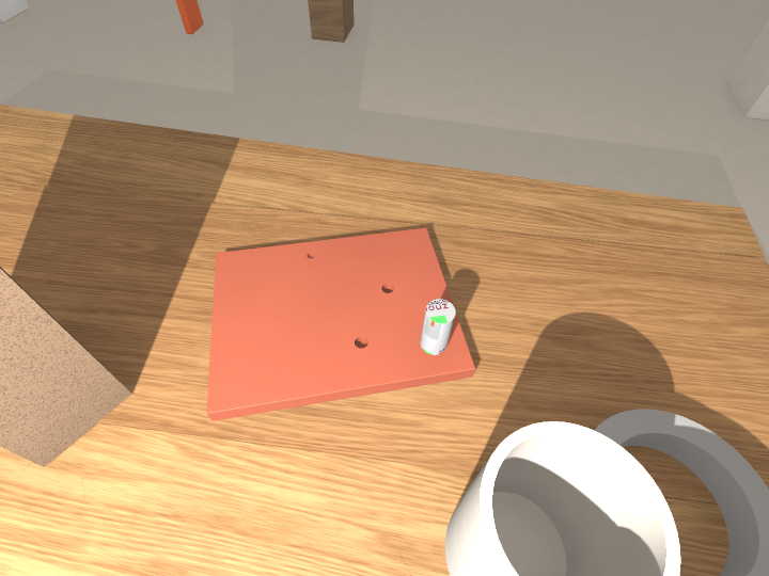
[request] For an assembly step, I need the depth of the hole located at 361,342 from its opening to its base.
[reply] 6mm
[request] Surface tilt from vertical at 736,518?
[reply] 0°
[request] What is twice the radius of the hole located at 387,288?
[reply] 9mm
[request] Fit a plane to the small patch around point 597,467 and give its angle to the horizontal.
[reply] 90°
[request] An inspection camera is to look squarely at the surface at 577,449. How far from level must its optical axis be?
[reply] 0°
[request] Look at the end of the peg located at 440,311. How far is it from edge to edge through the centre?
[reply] 19mm
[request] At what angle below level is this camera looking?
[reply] 53°
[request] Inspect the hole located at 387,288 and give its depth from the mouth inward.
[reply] 7mm
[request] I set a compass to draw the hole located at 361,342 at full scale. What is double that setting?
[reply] 10mm
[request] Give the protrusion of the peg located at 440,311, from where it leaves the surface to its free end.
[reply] 39mm
